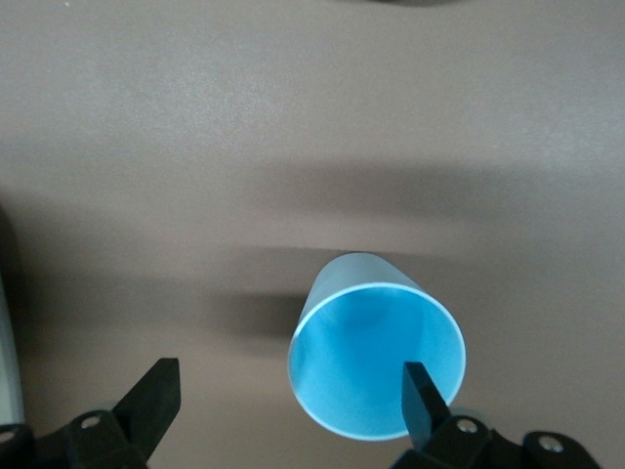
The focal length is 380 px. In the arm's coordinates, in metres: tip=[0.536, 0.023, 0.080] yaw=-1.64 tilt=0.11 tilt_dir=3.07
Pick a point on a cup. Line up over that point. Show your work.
Cup: pixel (367, 319)
Going straight down, the gripper lands at: (293, 370)
Gap right in the image ~ 0.045 m
Gap up in the image ~ -0.009 m (measured parallel to the ground, though from here the point appears above the landing spot)
Image right, in the arm's axes = (cos(yaw), sin(yaw)) = (cos(-1.64), sin(-1.64)) = (-0.069, -0.998)
Image up, in the arm's axes = (-sin(yaw), cos(yaw)) = (0.998, -0.069)
Move = gap right * image right + gap up * image up = 0.045 * (-0.069, -0.998) + (-0.009) * (0.998, -0.069) = (-0.012, -0.044) m
New position = tip + move = (0.536, 0.023) + (-0.012, -0.044) = (0.524, -0.021) m
Length of the move = sqrt((-0.012)**2 + (-0.044)**2) = 0.046 m
Lined up already (within 0.02 m)? 0.046 >= 0.02, so no
